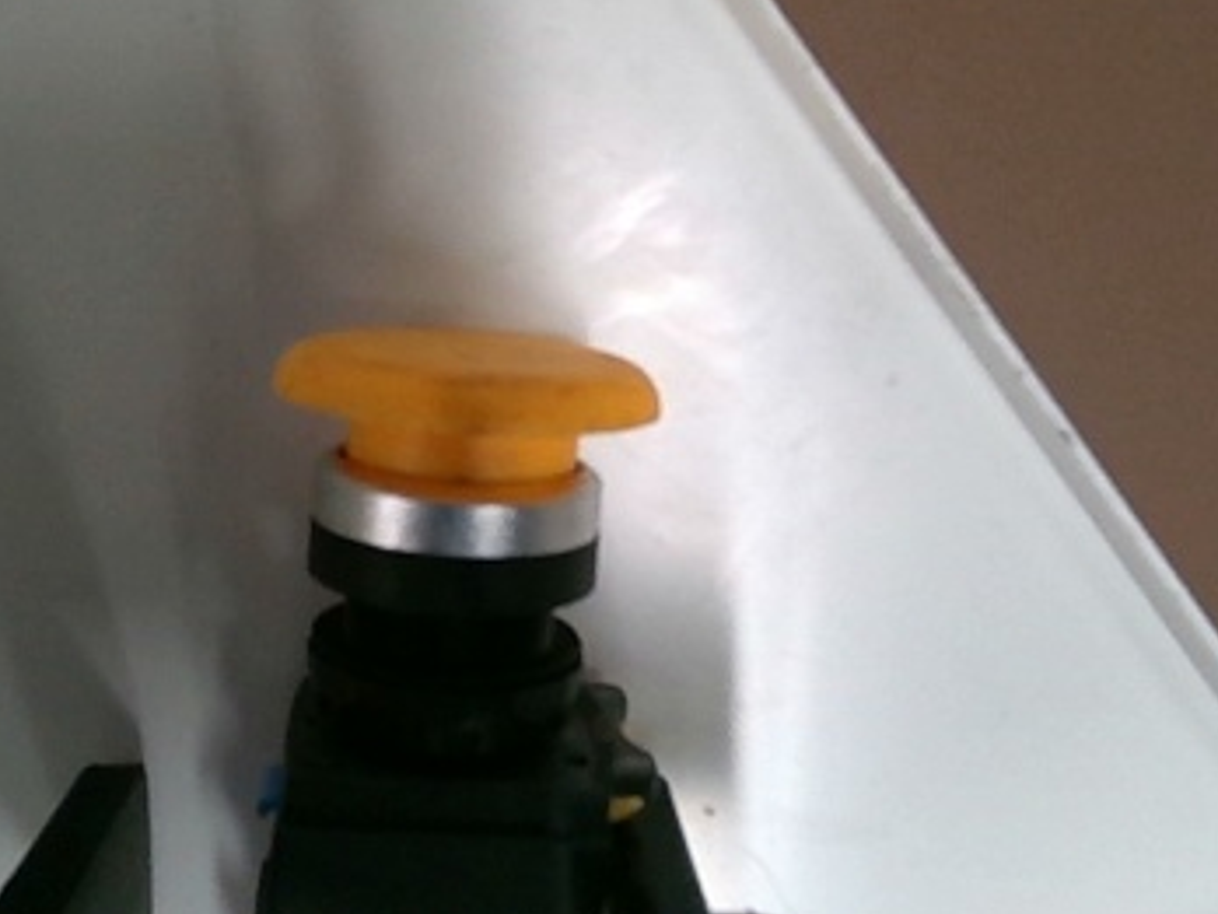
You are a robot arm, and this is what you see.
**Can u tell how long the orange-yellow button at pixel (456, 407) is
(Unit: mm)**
~35 millimeters.

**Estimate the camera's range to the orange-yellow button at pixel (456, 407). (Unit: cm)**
~13.3 centimeters.

